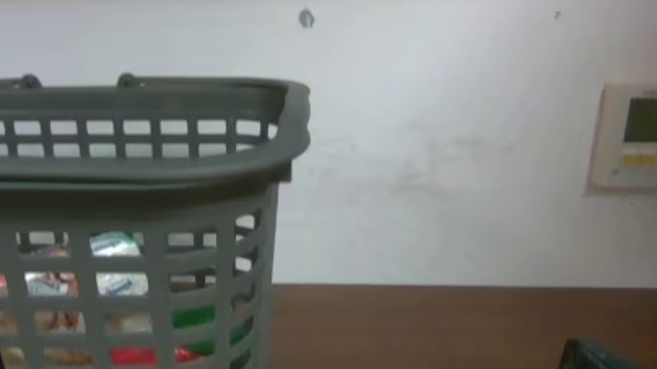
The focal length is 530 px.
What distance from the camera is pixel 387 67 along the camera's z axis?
0.612 metres

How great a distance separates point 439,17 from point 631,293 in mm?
419

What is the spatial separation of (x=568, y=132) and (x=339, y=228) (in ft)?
0.965

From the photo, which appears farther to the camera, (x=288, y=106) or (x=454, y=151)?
(x=454, y=151)

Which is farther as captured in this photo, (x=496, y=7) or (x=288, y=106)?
(x=496, y=7)

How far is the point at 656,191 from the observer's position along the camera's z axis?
0.666m

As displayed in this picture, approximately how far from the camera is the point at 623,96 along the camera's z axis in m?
0.627

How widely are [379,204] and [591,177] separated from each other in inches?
9.98

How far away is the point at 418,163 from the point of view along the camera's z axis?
648 millimetres

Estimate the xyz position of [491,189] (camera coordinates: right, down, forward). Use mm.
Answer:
(197, 6, 660)

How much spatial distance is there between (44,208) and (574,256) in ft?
2.105

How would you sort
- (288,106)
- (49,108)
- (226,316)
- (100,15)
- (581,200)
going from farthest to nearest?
(581,200) → (100,15) → (49,108) → (288,106) → (226,316)

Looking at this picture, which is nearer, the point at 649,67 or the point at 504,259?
the point at 649,67

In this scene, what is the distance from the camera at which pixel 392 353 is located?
1.811ft

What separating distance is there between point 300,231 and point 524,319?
0.917ft

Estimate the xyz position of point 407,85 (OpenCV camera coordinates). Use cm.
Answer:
(9.0, -11.5, 61.9)

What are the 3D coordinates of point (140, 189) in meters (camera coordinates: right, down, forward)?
(-0.081, 0.002, 0.220)

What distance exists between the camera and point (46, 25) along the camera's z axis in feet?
1.922

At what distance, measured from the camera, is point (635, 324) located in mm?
619

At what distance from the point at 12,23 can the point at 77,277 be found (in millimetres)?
474

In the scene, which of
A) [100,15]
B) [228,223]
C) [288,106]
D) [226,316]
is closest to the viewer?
[228,223]

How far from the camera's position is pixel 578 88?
2.053 feet

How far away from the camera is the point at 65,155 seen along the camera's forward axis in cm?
50.3
